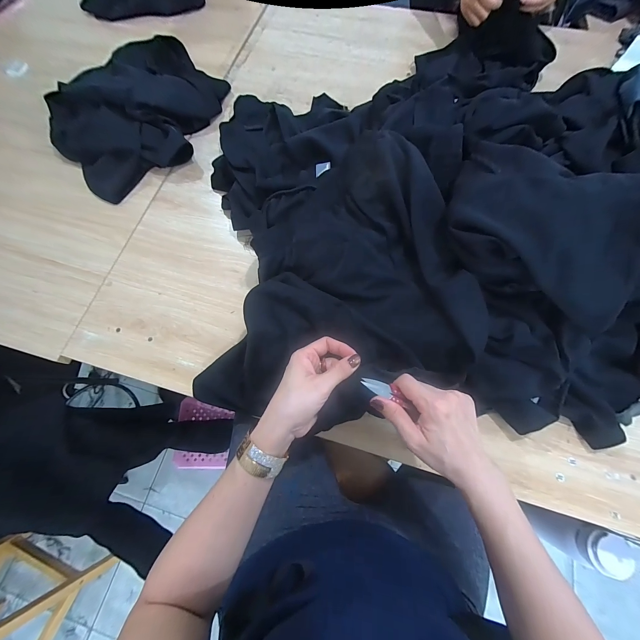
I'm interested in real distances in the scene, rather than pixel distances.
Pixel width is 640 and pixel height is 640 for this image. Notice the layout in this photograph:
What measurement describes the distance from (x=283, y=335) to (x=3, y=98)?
3.226ft

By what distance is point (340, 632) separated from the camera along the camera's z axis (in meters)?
0.215

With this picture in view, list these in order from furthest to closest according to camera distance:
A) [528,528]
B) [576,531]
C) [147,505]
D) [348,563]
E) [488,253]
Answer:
1. [147,505]
2. [576,531]
3. [488,253]
4. [348,563]
5. [528,528]

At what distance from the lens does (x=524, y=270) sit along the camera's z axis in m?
0.342

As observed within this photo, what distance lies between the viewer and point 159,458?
1.127 m

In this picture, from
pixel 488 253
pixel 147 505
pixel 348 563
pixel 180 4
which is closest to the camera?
pixel 348 563

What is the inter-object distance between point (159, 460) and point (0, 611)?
61.5cm

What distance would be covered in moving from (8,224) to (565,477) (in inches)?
43.66

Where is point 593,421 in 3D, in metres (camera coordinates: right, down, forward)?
(0.397, 0.147, 0.405)

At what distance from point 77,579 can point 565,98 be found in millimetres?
1725

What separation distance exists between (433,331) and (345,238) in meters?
0.175

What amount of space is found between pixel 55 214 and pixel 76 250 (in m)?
0.107

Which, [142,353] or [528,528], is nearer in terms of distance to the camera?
[528,528]

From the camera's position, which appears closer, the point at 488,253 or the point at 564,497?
the point at 488,253

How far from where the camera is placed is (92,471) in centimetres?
60.0

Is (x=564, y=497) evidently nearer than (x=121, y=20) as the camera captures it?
Yes

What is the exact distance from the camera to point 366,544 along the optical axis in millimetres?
332

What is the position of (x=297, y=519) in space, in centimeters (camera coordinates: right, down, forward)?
(-3.1, 27.3, 38.2)

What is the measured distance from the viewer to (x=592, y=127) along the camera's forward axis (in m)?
0.397

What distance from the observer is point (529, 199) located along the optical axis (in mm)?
313

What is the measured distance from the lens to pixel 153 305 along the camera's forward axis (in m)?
0.531

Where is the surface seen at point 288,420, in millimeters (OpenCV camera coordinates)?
(-31, 99, 275)

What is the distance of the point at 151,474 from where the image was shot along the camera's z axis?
43.76 inches
